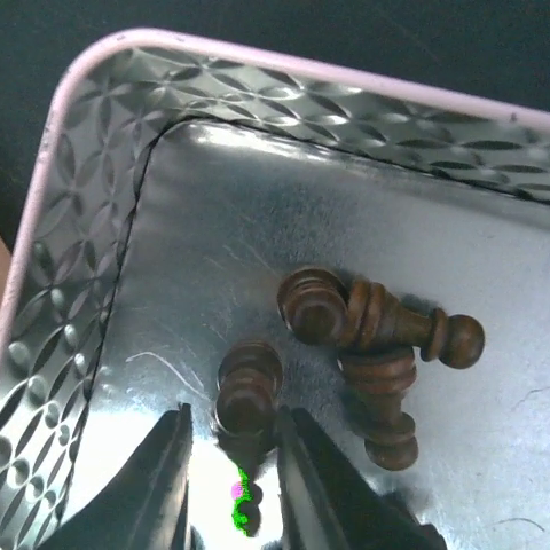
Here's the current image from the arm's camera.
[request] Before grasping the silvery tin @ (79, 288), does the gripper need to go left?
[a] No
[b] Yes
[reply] [b]
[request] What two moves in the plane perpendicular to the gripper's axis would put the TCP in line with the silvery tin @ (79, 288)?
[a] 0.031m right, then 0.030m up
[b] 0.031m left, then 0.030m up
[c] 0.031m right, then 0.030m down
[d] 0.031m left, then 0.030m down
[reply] [b]
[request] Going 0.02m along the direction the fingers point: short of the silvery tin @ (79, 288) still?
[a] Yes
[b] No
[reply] [b]
